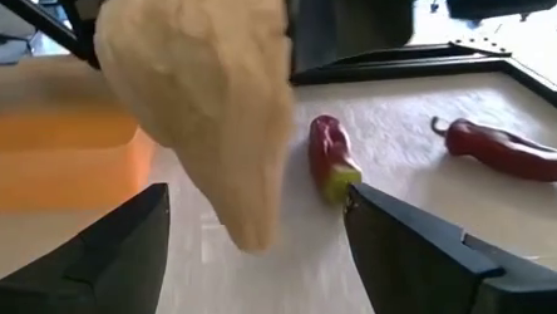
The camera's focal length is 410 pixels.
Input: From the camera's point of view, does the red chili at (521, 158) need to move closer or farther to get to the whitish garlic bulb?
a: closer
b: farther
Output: a
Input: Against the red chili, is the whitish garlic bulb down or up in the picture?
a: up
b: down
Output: a
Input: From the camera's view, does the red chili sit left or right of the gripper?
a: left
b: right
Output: b
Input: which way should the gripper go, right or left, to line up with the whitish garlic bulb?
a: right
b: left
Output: b
